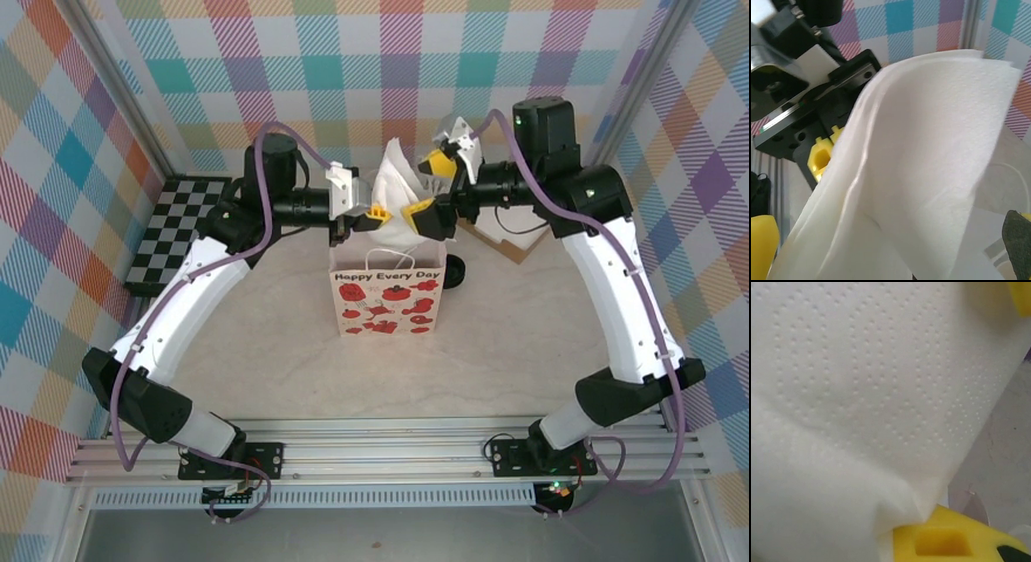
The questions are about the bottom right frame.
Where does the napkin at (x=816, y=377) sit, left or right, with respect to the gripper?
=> left
